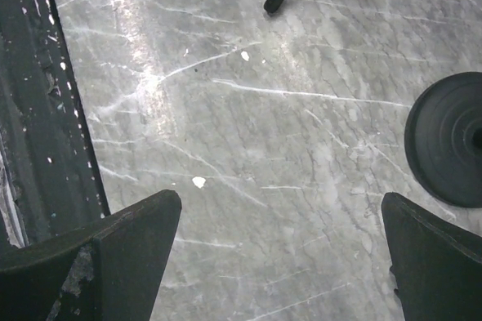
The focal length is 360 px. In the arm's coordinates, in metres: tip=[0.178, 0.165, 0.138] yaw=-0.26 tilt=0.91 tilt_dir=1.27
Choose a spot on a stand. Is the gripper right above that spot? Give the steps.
Stand: pixel (479, 136)
Where the gripper would land: (277, 186)
Error right in the picture: about 0.153 m
Error up in the picture: about 0.039 m
Picture right, in the arm's axes = (cos(yaw), sin(yaw)) = (cos(-0.26), sin(-0.26)) = (0.966, -0.257)
Picture up, in the arm's axes = (-sin(yaw), cos(yaw)) = (0.257, 0.966)
Move = error right * picture right + error up * picture up = 0.153 * (0.966, -0.257) + 0.039 * (0.257, 0.966) = (0.158, -0.002) m
New position = tip + move = (0.178, 0.165) + (0.158, -0.002) = (0.336, 0.163) m
Distance to move = sqrt(0.158^2 + (-0.002)^2) = 0.158 m
Lined up (within 0.02 m)? 0.158 >= 0.02, so no
